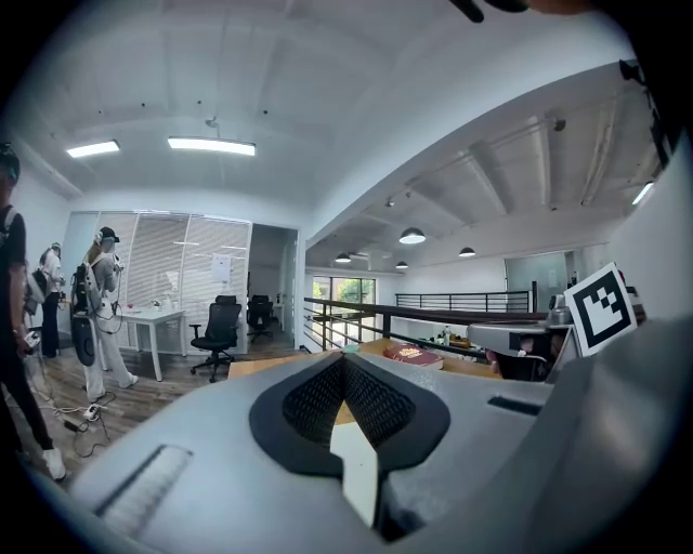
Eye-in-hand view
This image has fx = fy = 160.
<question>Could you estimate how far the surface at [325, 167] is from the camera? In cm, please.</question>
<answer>~277.1 cm</answer>
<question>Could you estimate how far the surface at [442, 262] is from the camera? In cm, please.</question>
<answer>~611.7 cm</answer>
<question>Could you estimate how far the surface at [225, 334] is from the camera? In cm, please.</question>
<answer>~191.8 cm</answer>
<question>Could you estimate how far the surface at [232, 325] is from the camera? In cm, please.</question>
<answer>~204.4 cm</answer>
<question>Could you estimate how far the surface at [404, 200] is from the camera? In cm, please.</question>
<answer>~394.9 cm</answer>
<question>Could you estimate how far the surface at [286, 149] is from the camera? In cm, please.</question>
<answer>~245.0 cm</answer>
